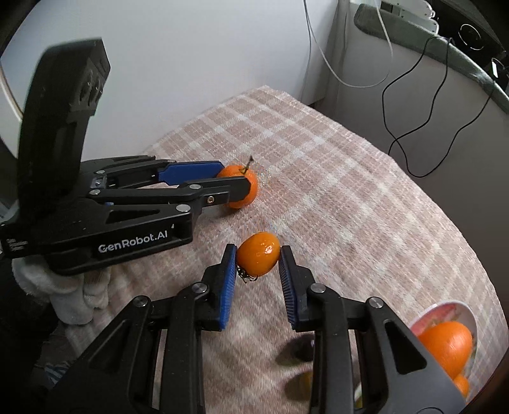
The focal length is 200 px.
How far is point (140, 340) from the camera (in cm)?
4.4
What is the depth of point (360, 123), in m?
0.443
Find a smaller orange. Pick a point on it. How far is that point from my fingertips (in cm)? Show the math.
Where the fingertips would meet: pixel (257, 255), depth ~ 12.9 cm
Smaller orange: pixel (258, 253), depth ~ 10.8 cm
Forward = object depth - fingertip depth = 10.8 - 12.9 = -2.1 cm
Right of the fingertips ~ 0.1 cm
Down from the fingertips ~ -0.7 cm
Distance = sqrt(forward**2 + right**2 + down**2) = sqrt((-2.1)**2 + 0.1**2 + (-0.7)**2) = 2.2 cm
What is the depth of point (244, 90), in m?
0.313
